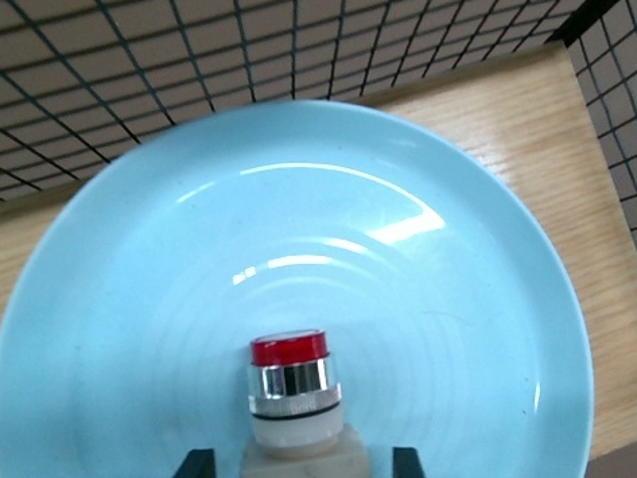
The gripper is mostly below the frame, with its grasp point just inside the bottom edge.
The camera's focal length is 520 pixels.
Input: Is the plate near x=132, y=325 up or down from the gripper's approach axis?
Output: Up
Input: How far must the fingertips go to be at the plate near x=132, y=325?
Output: 8.6cm
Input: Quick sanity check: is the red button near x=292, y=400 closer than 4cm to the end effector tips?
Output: Yes
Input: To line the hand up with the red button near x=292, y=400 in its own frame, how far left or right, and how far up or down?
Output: 0.4cm left / 2.2cm up
